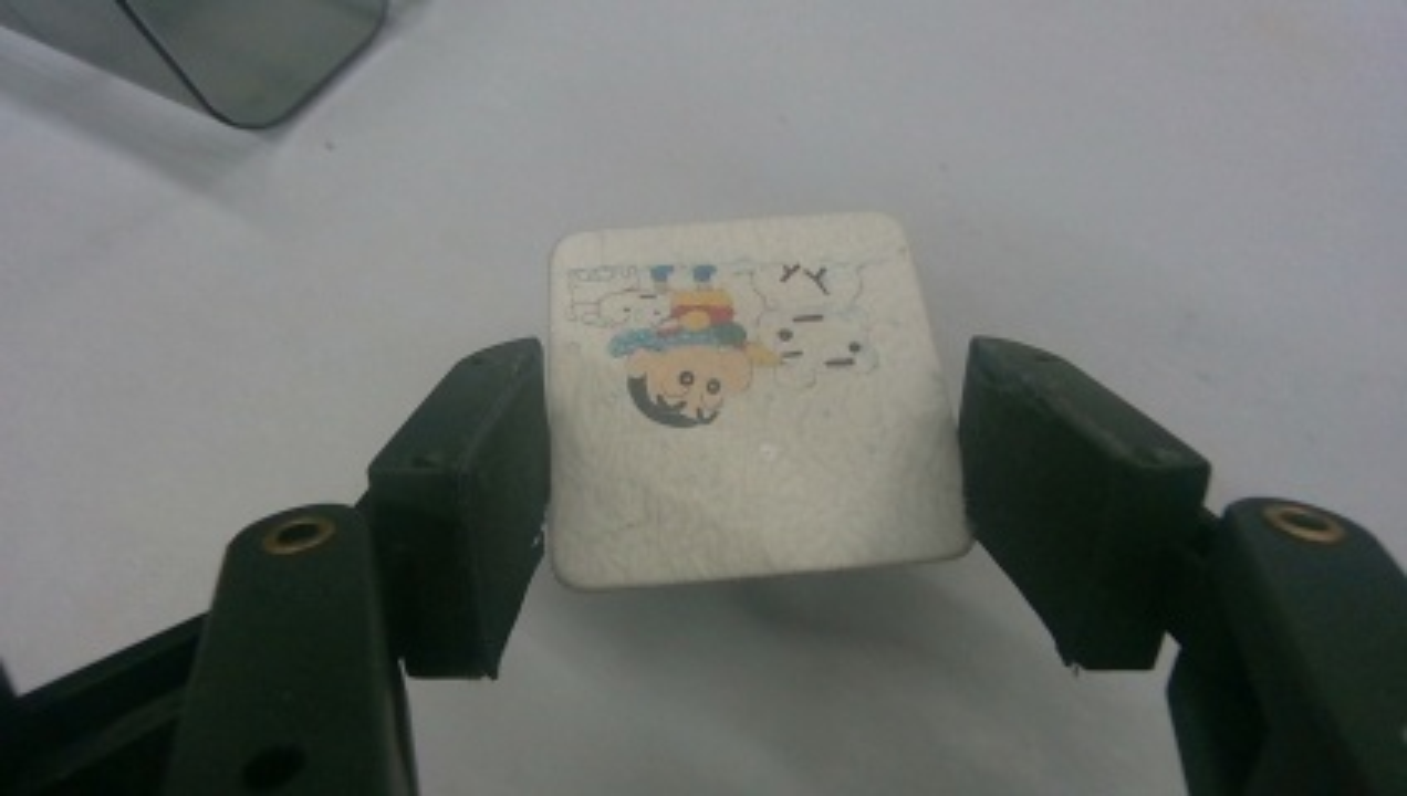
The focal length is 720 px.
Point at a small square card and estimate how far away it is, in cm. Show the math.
Position in the image: (748, 416)
Opposite edges: (734, 224), (760, 571)
Span in the image = √((760 − 734)² + (571 − 224)²) = 348 px
Real span ≈ 4.8 cm
Distance = focal length × real span ÷ span in the image = 720 × 4.8 ÷ 348 = 9.9 cm
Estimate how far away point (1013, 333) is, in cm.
14.3
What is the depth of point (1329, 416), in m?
0.132
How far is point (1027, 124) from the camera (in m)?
0.169
